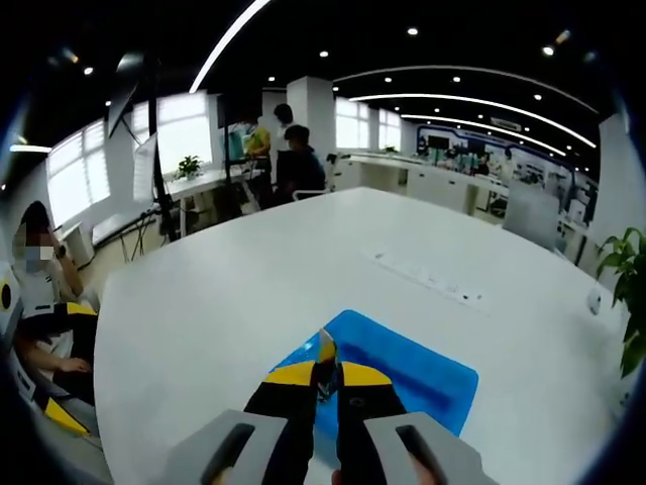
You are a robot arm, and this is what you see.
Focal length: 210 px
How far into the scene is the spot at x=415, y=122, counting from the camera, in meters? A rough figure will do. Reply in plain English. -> Along the camera's viewing axis, the spot at x=415, y=122 is 4.87 meters out.
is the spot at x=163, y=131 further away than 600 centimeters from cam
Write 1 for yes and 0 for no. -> 0
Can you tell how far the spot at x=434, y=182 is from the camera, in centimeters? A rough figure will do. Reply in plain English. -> The range from the camera to the spot at x=434, y=182 is 212 centimeters.
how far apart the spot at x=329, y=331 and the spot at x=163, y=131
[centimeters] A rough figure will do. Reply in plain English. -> A string stretched from the spot at x=329, y=331 to the spot at x=163, y=131 would measure 438 centimeters.
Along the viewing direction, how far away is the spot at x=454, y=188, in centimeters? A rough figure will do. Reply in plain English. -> In this image, the depth of the spot at x=454, y=188 is roughly 196 centimeters.
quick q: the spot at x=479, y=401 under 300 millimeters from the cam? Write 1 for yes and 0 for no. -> 1
